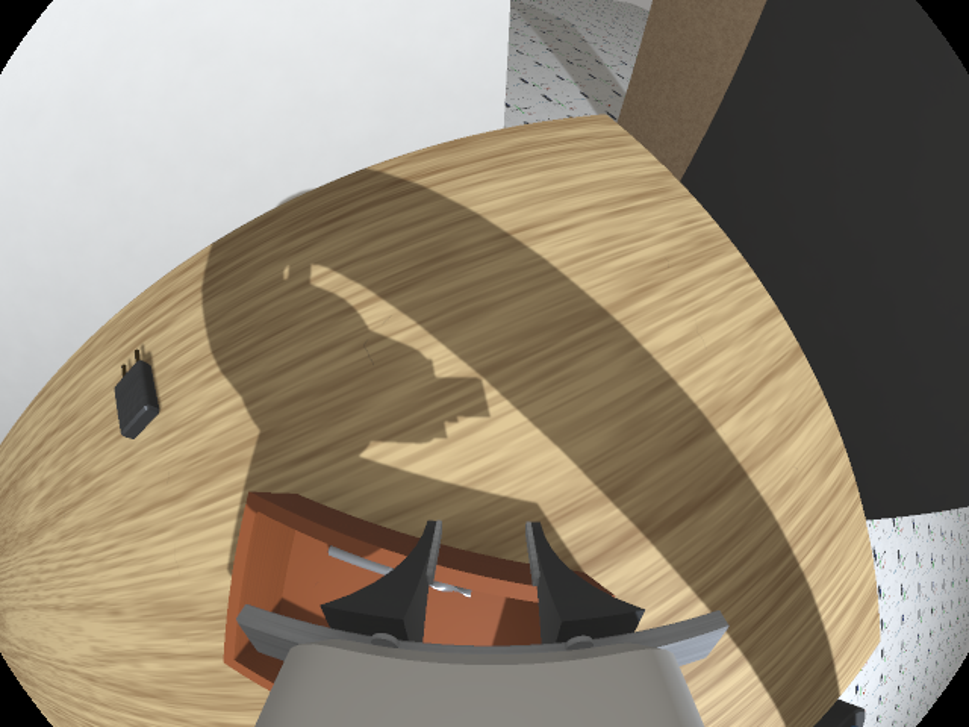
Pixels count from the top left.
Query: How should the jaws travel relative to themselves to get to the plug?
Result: Left: 8.9 inches; up: 0.6 inches; forward: 2.0 inches
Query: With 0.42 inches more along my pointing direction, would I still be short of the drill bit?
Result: Yes
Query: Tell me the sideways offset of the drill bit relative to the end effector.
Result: Left: 1.7 inches
